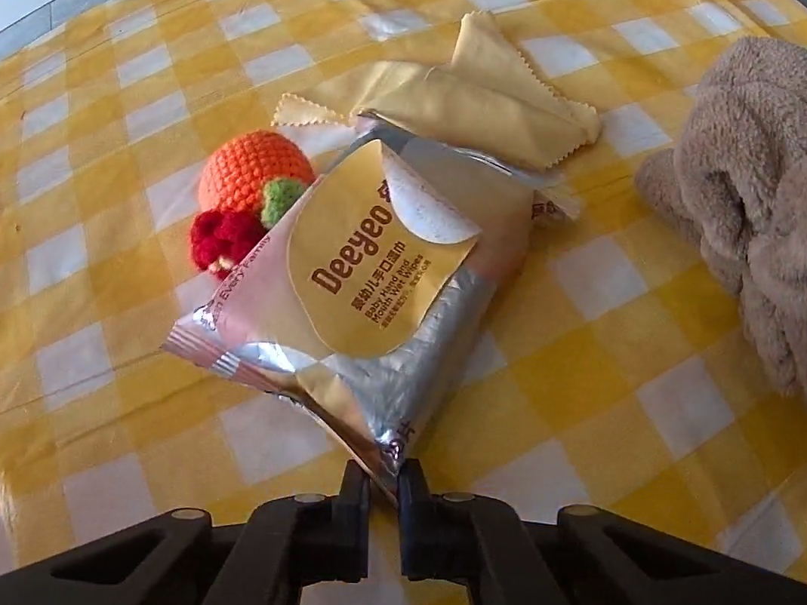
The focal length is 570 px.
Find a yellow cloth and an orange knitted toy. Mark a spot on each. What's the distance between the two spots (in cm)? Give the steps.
Yellow cloth: pixel (485, 99), depth: about 20.9 cm
Orange knitted toy: pixel (237, 171), depth: about 17.6 cm
Difference across the image: about 9.7 cm
Depth difference = 20.9 - 17.6 = 3.3 cm
Distance = sqrt(difference across the image^2 + depth difference^2) = sqrt(9.7^2 + 3.3^2) = 10.2 cm
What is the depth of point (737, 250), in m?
0.12
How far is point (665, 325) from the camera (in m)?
0.18
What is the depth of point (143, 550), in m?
0.09
